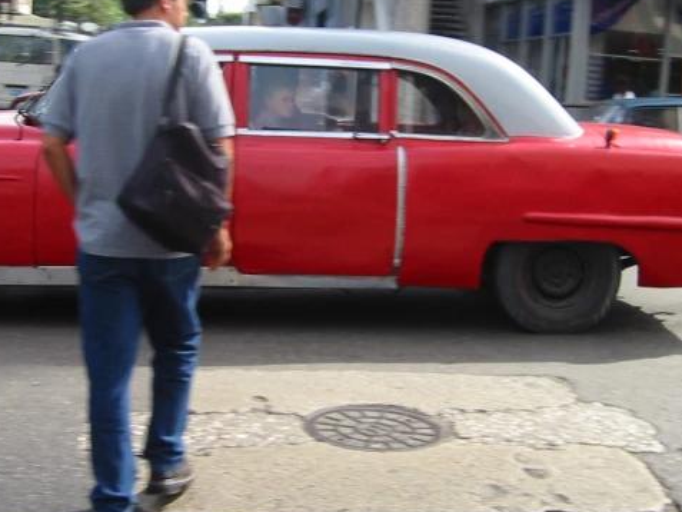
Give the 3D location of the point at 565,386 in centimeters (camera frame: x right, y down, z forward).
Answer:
(109, 63, 507)

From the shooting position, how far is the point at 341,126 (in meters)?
5.88

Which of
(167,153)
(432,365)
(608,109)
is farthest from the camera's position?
(608,109)

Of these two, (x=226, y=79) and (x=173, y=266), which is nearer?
(x=173, y=266)

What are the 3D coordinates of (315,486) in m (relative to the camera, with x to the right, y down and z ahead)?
(-0.09, 0.84, 3.79)

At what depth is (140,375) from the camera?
504 cm

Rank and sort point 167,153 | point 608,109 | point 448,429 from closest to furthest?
1. point 167,153
2. point 448,429
3. point 608,109

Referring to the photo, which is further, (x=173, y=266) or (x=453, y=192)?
(x=453, y=192)

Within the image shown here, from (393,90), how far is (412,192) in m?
0.62

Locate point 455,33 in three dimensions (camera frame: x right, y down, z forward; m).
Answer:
(2.88, -5.61, 25.97)

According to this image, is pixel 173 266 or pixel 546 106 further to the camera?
pixel 546 106

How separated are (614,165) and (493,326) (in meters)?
1.23

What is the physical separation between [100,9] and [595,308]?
7252cm

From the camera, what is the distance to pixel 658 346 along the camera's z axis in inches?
237

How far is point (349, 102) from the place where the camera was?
5895mm

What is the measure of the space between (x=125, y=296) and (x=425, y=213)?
2857 mm

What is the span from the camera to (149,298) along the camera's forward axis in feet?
10.8

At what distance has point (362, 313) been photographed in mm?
6652

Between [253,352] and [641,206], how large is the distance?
92.3 inches

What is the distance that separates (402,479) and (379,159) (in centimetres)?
235

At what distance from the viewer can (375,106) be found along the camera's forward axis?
5.89 metres

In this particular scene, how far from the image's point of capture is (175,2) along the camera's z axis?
3260 millimetres

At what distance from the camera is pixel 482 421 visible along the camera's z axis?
4.52 metres
